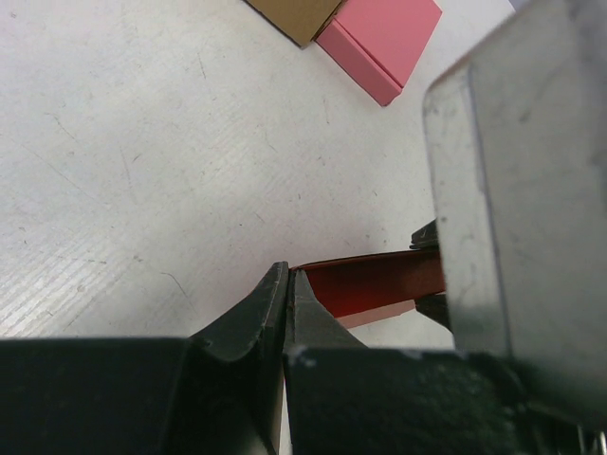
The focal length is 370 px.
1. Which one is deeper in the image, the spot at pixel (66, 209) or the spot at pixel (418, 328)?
The spot at pixel (418, 328).
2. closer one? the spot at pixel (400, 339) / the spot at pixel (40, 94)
The spot at pixel (40, 94).
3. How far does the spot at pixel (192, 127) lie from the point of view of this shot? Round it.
About 24 cm.
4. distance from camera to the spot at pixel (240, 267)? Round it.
About 24 cm.
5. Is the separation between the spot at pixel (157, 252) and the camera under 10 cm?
No.
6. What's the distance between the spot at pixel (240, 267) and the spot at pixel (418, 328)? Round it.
About 16 cm.
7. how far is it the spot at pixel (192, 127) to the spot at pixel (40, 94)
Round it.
About 8 cm.
